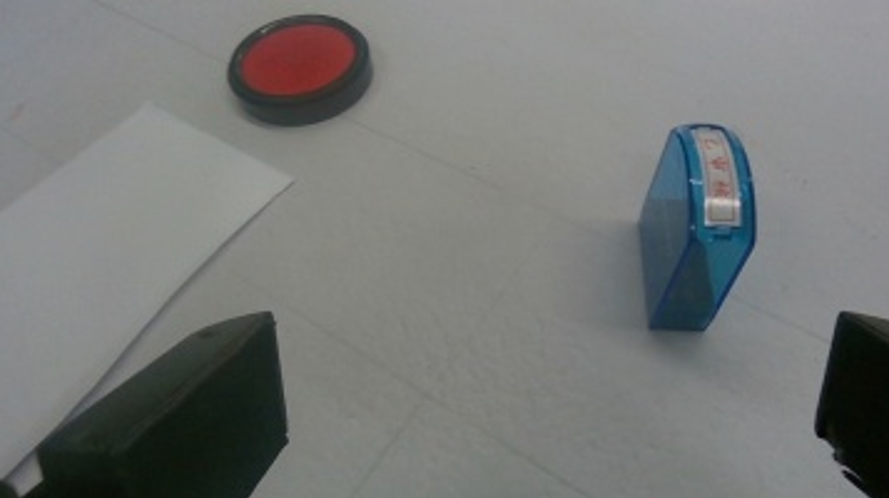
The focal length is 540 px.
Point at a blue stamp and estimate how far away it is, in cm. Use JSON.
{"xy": [698, 225], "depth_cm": 15.4}
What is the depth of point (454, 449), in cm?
17.9
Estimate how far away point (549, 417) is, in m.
0.18
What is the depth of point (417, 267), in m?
0.21
